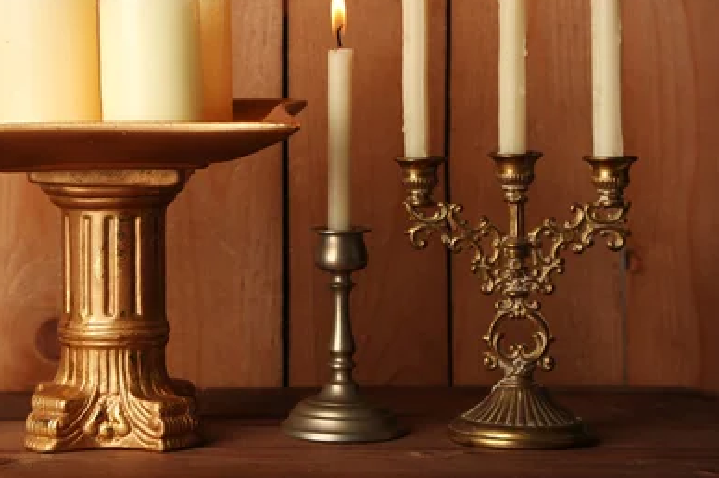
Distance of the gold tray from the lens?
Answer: about 1.68m
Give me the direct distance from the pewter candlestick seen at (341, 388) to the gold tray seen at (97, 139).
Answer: about 0.29m
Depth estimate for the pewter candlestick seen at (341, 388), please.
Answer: about 1.80m
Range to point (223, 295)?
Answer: about 2.01m
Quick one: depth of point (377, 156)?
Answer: about 2.02m
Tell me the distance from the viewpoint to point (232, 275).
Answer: about 2.01m
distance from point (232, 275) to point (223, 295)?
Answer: about 0.02m
